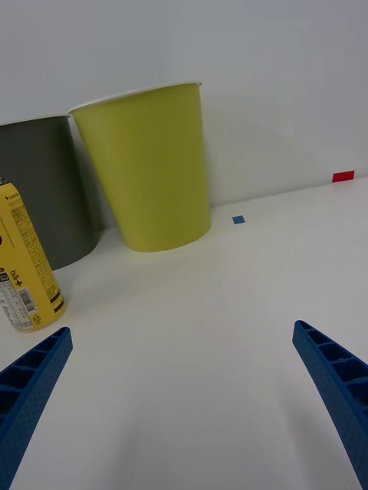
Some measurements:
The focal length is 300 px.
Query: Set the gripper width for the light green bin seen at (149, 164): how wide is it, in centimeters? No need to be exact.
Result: 17 centimeters
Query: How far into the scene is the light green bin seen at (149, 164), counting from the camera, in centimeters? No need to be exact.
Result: 42 centimeters
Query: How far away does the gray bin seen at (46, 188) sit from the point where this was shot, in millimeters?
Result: 452 millimeters
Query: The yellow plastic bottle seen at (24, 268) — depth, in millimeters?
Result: 318 millimeters
